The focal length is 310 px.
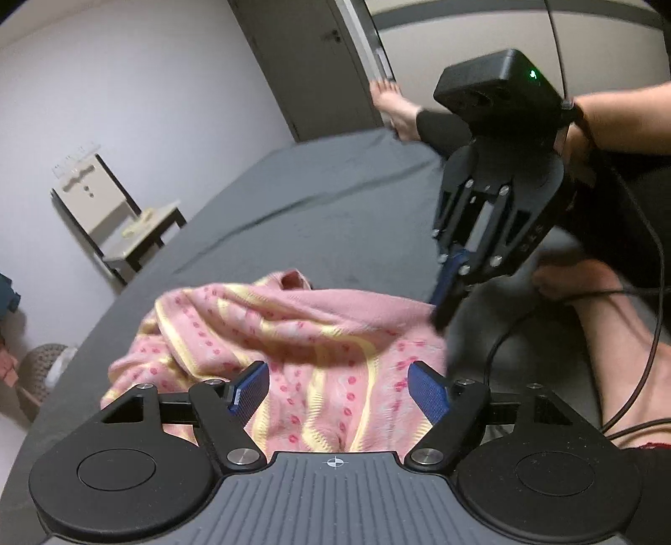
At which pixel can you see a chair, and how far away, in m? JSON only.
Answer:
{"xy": [126, 227], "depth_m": 1.512}

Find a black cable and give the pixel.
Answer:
(503, 336)

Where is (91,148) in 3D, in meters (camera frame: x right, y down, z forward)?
(-1.411, -0.821, 1.275)

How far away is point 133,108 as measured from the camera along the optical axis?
145.7 centimetres

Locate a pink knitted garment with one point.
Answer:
(294,327)

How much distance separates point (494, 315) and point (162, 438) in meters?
0.29

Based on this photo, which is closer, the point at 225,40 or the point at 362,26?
the point at 362,26

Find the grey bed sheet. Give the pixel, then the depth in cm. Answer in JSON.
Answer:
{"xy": [336, 201], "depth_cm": 56.6}

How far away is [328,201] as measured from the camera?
0.58 metres

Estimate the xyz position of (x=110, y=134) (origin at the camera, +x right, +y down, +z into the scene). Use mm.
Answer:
(-1356, -937, 1362)

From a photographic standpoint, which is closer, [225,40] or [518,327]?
[518,327]

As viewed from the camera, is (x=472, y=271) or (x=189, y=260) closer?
(x=472, y=271)

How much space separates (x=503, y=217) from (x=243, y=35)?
3.20 m

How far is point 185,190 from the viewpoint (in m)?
1.90

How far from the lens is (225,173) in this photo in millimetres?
2197

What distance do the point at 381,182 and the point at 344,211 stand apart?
10.3 cm

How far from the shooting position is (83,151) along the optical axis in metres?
1.23

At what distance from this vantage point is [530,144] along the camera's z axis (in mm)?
189

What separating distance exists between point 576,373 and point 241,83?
295.3 cm

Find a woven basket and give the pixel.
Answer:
[42, 369]

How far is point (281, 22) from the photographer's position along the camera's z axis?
1990 mm

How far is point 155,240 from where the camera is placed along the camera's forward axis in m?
1.29
